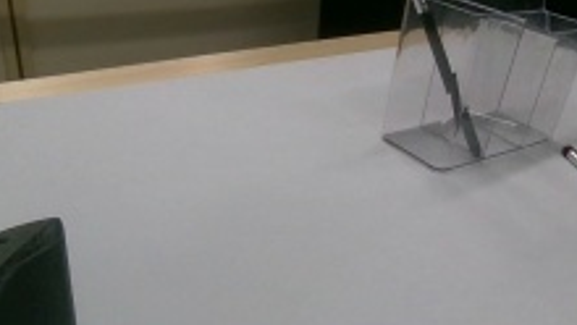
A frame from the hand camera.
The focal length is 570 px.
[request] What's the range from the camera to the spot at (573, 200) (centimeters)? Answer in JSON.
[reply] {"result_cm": 35.1}
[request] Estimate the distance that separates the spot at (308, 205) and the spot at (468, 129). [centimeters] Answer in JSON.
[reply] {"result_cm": 12.0}
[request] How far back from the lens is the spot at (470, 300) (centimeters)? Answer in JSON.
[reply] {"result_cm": 25.7}
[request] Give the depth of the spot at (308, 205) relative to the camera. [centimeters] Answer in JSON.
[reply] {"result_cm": 31.6}
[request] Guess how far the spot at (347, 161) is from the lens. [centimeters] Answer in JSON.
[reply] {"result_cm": 36.7}
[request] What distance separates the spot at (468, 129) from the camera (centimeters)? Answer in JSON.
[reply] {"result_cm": 36.0}
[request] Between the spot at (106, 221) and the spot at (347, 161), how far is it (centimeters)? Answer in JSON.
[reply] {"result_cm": 15.7}
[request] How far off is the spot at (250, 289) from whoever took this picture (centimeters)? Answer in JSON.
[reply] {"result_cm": 24.9}
